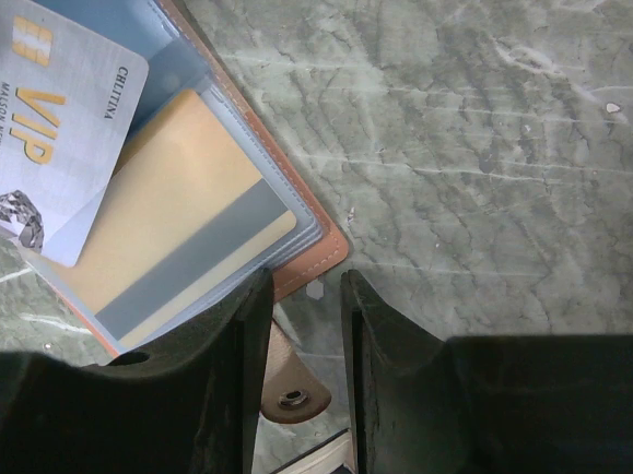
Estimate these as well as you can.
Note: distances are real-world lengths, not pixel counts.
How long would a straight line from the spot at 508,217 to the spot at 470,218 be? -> 0.5 inches
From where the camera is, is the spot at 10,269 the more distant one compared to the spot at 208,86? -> Yes
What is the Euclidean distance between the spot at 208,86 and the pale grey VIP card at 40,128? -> 2.0 inches
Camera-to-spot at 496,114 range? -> 5.1 inches
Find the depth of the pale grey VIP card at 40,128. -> 5.0 inches
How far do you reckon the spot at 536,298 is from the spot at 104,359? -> 6.6 inches
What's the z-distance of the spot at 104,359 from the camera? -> 6.9 inches
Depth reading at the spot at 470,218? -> 5.5 inches
